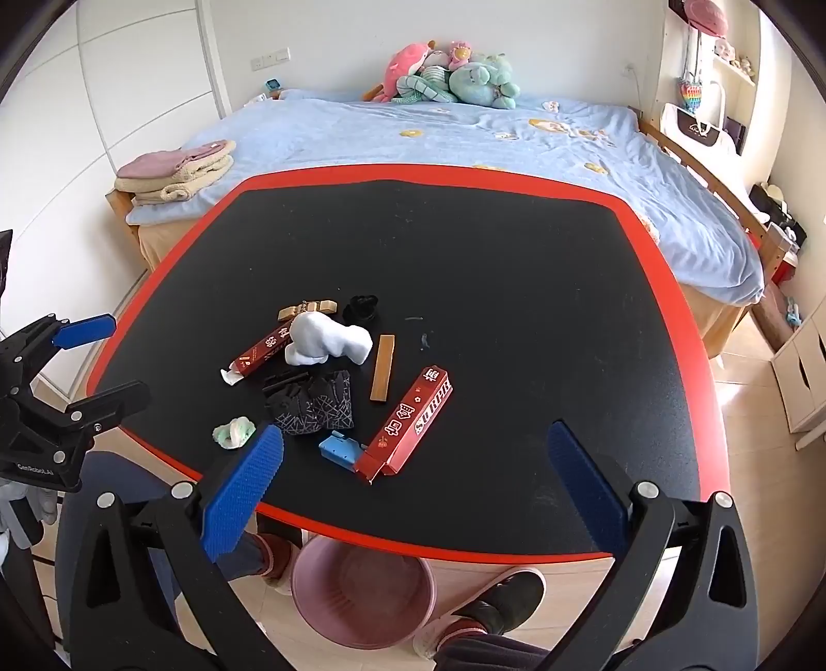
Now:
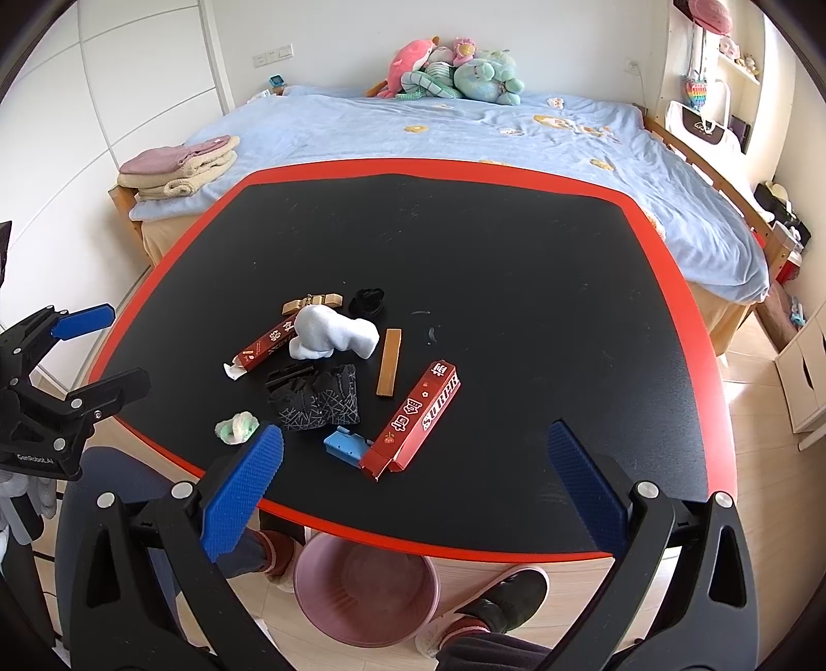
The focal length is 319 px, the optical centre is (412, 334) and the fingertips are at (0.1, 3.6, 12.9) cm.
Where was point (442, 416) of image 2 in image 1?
[435, 421]
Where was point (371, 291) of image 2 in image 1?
[365, 298]
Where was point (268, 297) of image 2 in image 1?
[263, 302]
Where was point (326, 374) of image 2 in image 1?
[320, 380]
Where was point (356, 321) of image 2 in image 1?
[350, 328]
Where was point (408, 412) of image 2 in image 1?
[401, 416]
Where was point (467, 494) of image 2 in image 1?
[458, 497]
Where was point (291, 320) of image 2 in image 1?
[286, 326]
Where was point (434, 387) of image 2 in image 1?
[427, 392]
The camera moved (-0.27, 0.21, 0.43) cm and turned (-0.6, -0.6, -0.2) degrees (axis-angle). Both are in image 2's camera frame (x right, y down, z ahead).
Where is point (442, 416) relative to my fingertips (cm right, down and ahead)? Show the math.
Same point in image 1: (435, 421)
Lens distortion: small
With the camera's turn undone = (435, 421) rotated by (0.6, 0.6, 0.2) degrees = (438, 418)
Disparity in x = 438 - 442 = -4 px, too small to triangulate
Estimated depth ≈ 21.7 cm
Right of the camera ≈ 2.1 cm
Down from the camera ≈ 5.8 cm
From the fingertips = (right, down, depth) - fingertips = (2.1, 5.8, 21.7) - (0.1, 3.6, 12.9) = (2.0, 2.2, 8.8) cm
Between the fingers? no
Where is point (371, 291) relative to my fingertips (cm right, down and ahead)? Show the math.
Same point in image 1: (365, 298)
Lens distortion: small
With the camera's turn undone = (365, 298) rotated by (0.6, 0.6, 0.2) degrees = (368, 295)
Disparity in y = 295 - 291 = 4 px, too small to triangulate
Estimated depth ≈ 27.0 cm
Right of the camera = (x - centre x) · depth / focal length = (371 - 412) · 27.0 / 319 = -3.5 cm
Down from the camera = (y - centre y) · depth / focal length = (291 - 334) · 27.0 / 319 = -3.6 cm
From the fingertips = (right, down, depth) - fingertips = (-3.5, -3.6, 27.0) - (0.1, 3.6, 12.9) = (-3.6, -7.2, 14.1) cm
Between the fingers? no
